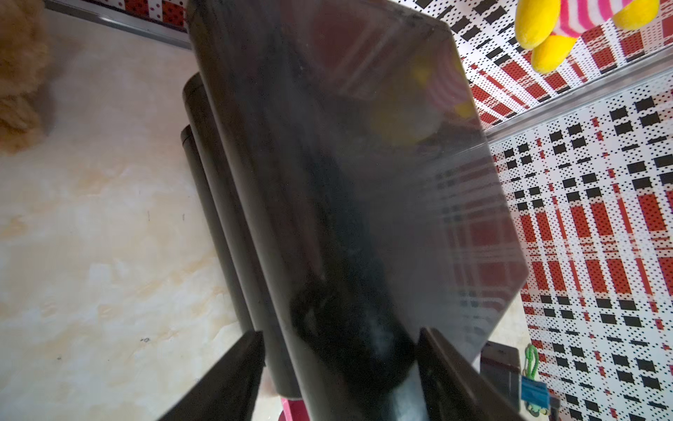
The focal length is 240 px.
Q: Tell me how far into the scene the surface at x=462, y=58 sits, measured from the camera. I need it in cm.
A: approx. 39.8 centimeters
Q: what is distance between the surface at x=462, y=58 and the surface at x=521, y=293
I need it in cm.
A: approx. 58.1 centimeters
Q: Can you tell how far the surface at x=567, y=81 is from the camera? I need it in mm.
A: approx. 479 millimeters
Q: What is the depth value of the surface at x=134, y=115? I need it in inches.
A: approx. 8.3 inches
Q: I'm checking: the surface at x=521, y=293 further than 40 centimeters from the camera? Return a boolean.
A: true
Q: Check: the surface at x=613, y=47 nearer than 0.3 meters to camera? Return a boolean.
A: false
